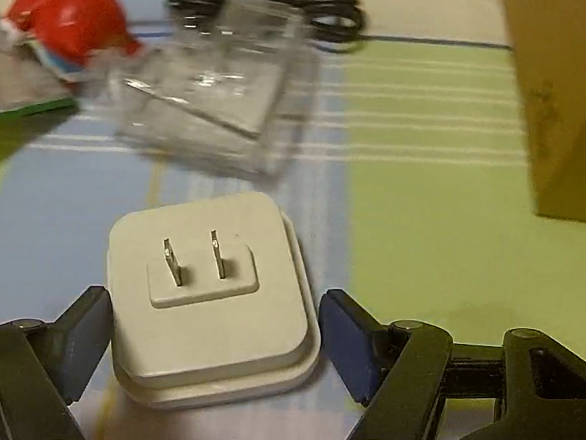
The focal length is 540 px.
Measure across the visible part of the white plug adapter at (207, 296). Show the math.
True size ≈ 5.7 cm
Endpoints: (191, 201), (226, 401)
Size in pixels = √((226 - 191)² + (401 - 201)²) = 203 px
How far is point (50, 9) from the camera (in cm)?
23.0
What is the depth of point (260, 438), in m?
0.149
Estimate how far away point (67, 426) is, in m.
0.064
